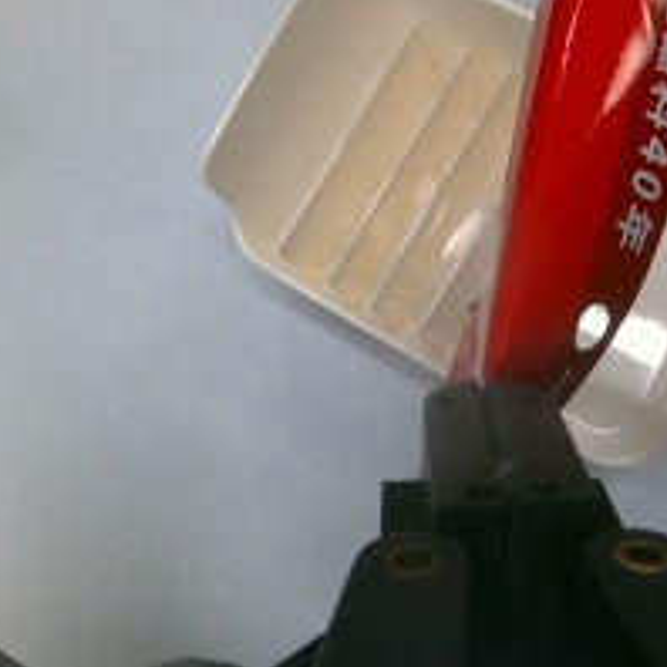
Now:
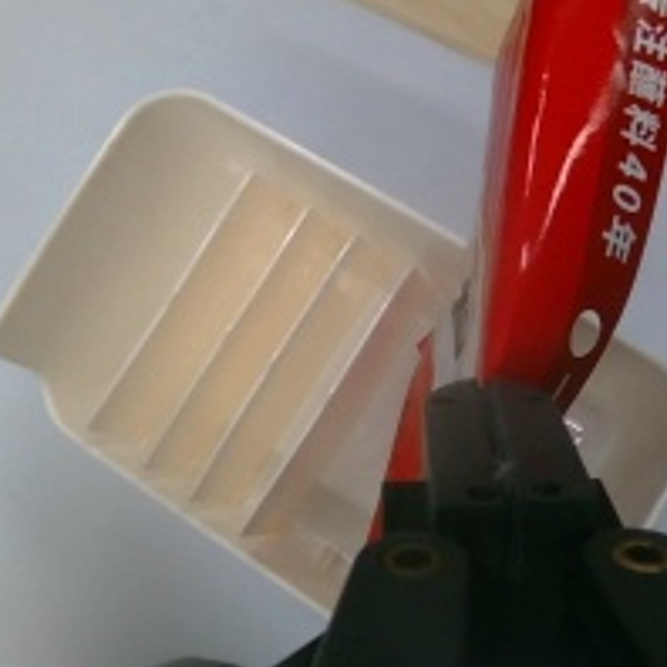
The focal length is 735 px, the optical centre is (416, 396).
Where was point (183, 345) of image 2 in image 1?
[357, 178]
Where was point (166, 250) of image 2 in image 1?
[338, 97]
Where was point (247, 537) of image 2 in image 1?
[419, 345]
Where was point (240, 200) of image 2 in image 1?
[403, 47]
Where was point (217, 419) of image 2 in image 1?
[390, 241]
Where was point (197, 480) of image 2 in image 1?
[375, 293]
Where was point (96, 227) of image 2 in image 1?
[284, 72]
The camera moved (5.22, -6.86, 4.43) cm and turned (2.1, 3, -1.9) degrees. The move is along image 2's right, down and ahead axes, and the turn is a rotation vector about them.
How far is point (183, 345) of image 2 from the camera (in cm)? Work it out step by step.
In image 1: (357, 178)
Lens distortion: small
Corrected for the turn = (357, 178) rotated by (-2.1, -3, 1.9) degrees = (326, 203)
Shift in x = 326 - 183 = 143 px
Pixels from centre = 326 - 416 = -90 px
Depth = (focal length * move right - pixels from centre * move ahead) / shift = (735 * 5.22 - (-90) * 4.43) / 143 = (3836.7 - (-398.7)) / 143 = 4235.4 / 143 = 29.6 cm
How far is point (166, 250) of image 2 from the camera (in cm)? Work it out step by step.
In image 1: (338, 97)
Lens distortion: small
Corrected for the turn = (338, 97) rotated by (-2.1, -3, 1.9) degrees = (310, 123)
Shift in x = 310 - 166 = 144 px
Pixels from centre = 310 - 416 = -106 px
Depth = (focal length * move right - pixels from centre * move ahead) / shift = (735 * 5.22 - (-106) * 4.43) / 144 = (3836.7 - (-469.58)) / 144 = 4306.28 / 144 = 29.9 cm
